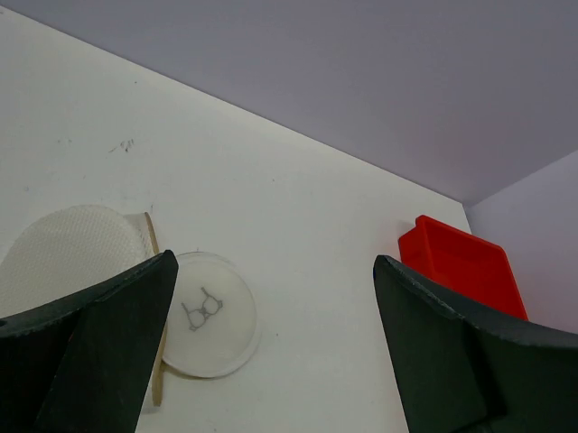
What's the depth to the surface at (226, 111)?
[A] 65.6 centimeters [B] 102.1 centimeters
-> A
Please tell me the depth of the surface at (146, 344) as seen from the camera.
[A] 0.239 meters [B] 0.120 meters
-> B
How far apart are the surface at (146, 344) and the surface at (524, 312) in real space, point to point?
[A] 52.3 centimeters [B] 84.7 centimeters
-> B
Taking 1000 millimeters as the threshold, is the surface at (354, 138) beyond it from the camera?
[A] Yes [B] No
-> B
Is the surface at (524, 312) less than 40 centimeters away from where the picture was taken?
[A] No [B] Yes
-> A
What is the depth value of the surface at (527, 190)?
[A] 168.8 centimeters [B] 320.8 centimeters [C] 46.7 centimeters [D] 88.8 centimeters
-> D
